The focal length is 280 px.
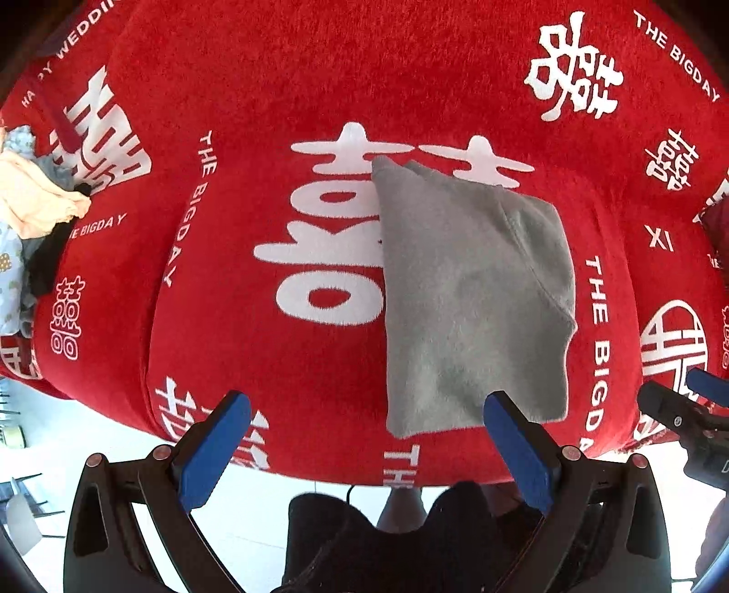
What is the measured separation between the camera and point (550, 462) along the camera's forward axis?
0.062 metres

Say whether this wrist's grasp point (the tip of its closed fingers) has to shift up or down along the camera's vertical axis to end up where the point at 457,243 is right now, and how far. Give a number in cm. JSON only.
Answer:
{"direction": "up", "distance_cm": 9.9}

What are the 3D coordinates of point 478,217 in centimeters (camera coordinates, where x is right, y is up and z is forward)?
(11.9, 9.9, 27.3)

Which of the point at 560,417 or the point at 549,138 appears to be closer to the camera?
the point at 560,417

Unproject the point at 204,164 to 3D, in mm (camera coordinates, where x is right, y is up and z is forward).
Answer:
(-300, 268, 406)

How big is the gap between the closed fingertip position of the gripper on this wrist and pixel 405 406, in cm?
12.7

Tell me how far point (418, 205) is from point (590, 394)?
0.332m

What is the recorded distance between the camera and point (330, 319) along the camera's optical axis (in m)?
0.310

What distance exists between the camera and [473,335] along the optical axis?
0.245 meters

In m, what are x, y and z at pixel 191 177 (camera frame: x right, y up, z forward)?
(-0.332, 0.250, 0.412)

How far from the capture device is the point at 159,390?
0.319m

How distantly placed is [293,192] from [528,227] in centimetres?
30.5

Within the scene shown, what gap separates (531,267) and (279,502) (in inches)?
38.57

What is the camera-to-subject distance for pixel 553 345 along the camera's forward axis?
233 mm

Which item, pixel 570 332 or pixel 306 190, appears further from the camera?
pixel 306 190

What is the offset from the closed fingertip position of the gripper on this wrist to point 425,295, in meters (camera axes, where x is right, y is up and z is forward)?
(0.052, 0.048, 0.116)

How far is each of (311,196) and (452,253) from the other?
208 mm

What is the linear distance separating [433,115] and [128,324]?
1.950 ft

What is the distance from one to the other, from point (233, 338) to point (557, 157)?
581mm

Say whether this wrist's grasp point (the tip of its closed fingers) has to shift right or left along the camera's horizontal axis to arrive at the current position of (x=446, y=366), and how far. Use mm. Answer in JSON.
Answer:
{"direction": "right", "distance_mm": 72}

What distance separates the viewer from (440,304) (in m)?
0.246

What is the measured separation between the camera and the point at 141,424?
1.130 ft

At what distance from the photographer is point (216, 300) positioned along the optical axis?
0.331 m

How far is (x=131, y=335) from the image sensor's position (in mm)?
344

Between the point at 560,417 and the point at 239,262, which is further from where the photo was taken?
the point at 239,262
